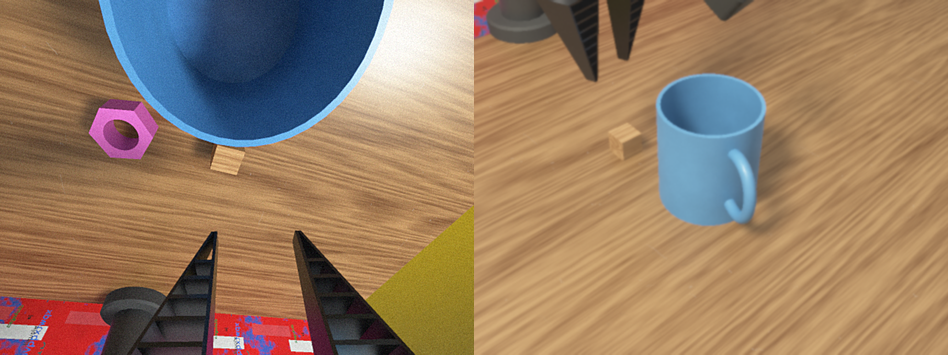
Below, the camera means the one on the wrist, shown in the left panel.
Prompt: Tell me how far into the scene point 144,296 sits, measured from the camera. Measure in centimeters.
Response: 31.1cm, roughly.

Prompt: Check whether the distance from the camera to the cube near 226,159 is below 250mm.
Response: yes

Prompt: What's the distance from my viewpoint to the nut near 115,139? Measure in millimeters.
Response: It's roughly 183mm from the lens.

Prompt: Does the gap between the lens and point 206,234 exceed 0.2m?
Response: yes

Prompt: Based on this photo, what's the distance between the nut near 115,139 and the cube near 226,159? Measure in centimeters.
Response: Looks like 8.7cm.

